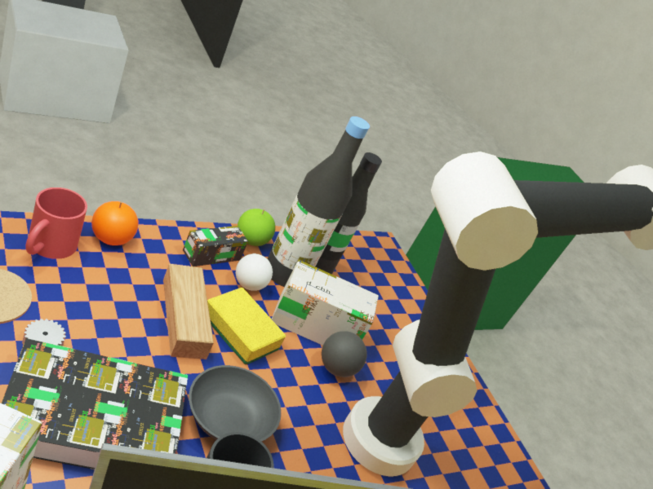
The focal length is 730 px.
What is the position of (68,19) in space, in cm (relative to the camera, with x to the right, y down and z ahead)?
(-89.9, -78.6, 253.7)

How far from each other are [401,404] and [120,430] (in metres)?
0.342

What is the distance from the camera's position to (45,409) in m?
0.809

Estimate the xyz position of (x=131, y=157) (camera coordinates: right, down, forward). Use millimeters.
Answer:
(-700, -313, 2621)

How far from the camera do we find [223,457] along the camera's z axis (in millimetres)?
840

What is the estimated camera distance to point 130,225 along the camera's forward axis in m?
1.068

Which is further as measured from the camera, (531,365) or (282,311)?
(531,365)

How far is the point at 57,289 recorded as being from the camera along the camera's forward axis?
38.92 inches

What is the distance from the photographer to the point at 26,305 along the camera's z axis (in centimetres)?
94.4

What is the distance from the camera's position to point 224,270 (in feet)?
3.770

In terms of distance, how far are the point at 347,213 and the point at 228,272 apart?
0.209m

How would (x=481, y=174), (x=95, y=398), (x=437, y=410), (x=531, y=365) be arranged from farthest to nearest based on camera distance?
1. (x=531, y=365)
2. (x=437, y=410)
3. (x=95, y=398)
4. (x=481, y=174)

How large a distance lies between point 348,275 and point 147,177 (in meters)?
1.496

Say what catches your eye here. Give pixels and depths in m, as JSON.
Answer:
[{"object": "book", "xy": [94, 403], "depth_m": 0.839}, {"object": "box", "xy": [215, 245], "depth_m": 1.119}, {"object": "bowl", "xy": [234, 403], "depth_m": 0.956}, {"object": "mug", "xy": [55, 229], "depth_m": 0.994}]

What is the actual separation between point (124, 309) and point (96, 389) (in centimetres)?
17.5

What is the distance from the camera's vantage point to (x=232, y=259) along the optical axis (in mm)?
1168

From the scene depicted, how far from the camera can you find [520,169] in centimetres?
228.9

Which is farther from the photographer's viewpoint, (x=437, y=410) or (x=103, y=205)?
(x=103, y=205)
